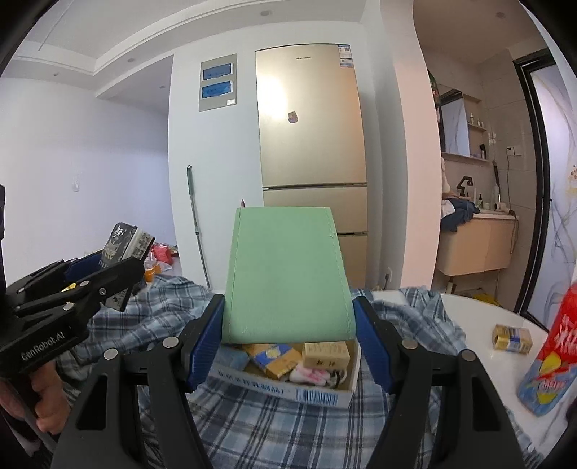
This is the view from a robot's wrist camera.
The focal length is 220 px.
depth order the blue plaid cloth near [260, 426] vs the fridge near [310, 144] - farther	the fridge
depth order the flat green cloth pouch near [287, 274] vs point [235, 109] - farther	point [235, 109]
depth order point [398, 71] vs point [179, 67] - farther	point [179, 67]
